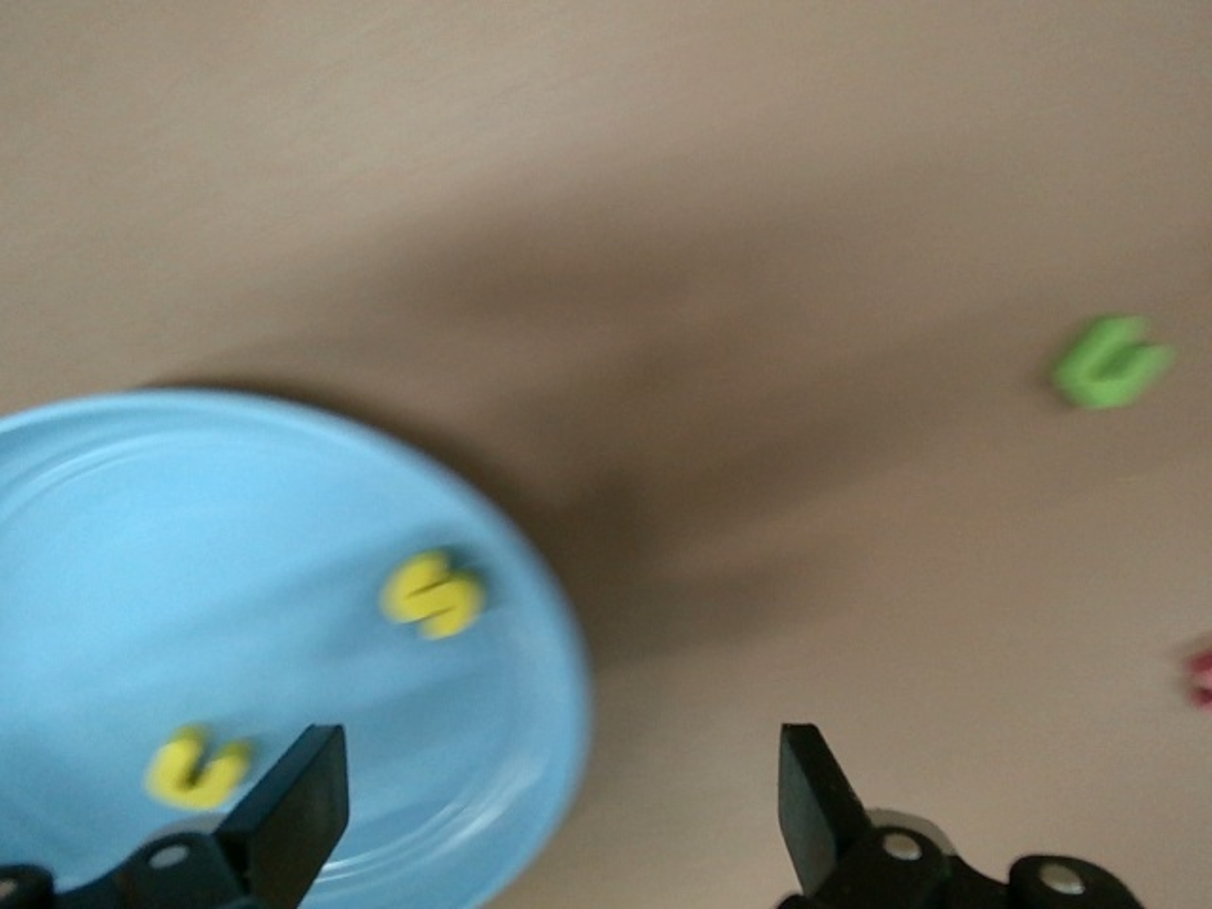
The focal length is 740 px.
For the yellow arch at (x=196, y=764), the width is one inch.
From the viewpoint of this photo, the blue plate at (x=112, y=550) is eight inches away.
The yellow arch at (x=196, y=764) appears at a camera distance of nine inches.
